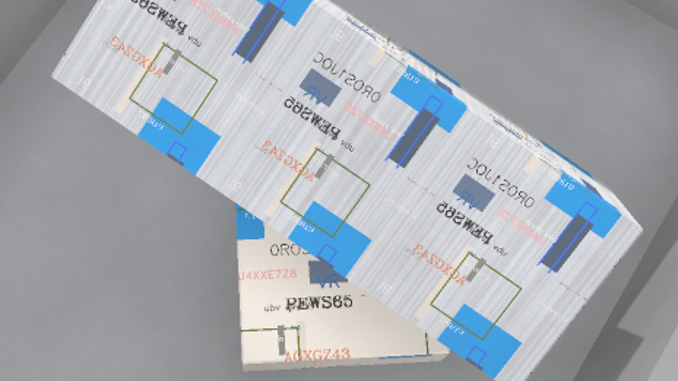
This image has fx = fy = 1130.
Which has more distance from the camera: the point at (100, 117) or the box at (347, 142)? -> The point at (100, 117)
Need to know the nearer one: the point at (75, 203) or the point at (627, 346). -> The point at (627, 346)
What's the camera's distance to the point at (634, 340), in millimeters? -> Approximately 412mm
camera to the point at (281, 269) distance pls
(in millimeters) -> Approximately 457mm
Please tell me the depth of the point at (313, 371) as seen from the camera. (in millimeters) -> Approximately 472mm
